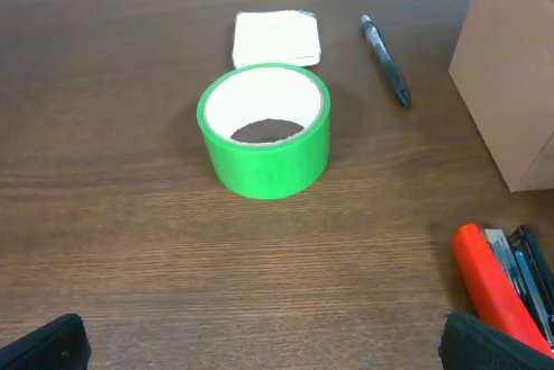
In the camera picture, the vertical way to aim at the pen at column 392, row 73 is up.
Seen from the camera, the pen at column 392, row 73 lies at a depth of 31 cm.
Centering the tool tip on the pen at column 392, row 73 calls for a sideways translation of 11 cm right.
